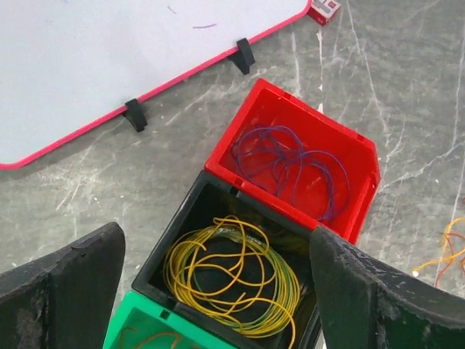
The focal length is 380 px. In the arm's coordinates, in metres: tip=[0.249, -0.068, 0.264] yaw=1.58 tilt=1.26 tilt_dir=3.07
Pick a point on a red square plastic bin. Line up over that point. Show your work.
Red square plastic bin: at (291, 187)
Spot straight below the gripper: (169, 286)
Error right in the image ≈ 0.134 m
Error up in the image ≈ 0.118 m
Image right, in the arm's axes = (cos(yaw), sin(yaw)) = (cos(1.58), sin(1.58)) = (-0.009, 1.000)
Image up, in the arm's axes = (-sin(yaw), cos(yaw)) = (-1.000, -0.009)
Move = error right × image right + error up × image up = 0.134 × (-0.009, 1.000) + 0.118 × (-1.000, -0.009) = (-0.119, 0.133) m
New position = tip + move = (0.249, -0.068) + (-0.119, 0.133) = (0.130, 0.065) m
Distance to move = √((-0.119)² + 0.133²) = 0.178 m
Lined up before the move (within 0.02 m)? 0.178 ≥ 0.02, so no
